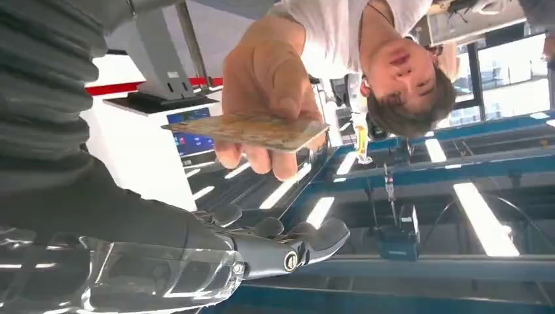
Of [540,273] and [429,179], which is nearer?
[540,273]

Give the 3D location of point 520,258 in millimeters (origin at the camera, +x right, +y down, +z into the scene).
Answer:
(1626, 669, 1880)

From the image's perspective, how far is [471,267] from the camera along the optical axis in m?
1.97

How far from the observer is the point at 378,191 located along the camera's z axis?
12.069 ft

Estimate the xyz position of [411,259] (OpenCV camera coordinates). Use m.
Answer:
(0.938, 0.703, 1.971)

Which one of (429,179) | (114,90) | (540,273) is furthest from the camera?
(429,179)

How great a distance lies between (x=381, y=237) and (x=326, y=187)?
184.5 centimetres

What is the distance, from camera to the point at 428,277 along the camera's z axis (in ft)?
6.96

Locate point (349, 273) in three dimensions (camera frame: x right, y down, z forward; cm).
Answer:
(60.8, 97.3, 239.1)

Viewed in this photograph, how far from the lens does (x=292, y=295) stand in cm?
221.1

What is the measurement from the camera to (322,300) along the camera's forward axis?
2112 mm

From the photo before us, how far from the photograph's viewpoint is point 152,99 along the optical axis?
1356 millimetres

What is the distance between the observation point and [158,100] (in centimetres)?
133.8

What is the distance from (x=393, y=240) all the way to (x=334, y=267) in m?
0.68

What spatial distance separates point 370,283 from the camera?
2.34 metres

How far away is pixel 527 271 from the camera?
184.1cm

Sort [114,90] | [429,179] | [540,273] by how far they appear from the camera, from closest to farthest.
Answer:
[114,90] < [540,273] < [429,179]

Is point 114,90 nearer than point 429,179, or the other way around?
point 114,90

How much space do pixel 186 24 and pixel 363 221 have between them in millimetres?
2847

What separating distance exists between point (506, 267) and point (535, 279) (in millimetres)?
163

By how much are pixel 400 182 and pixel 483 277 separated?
6.418 ft

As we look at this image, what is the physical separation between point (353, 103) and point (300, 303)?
1.58 m
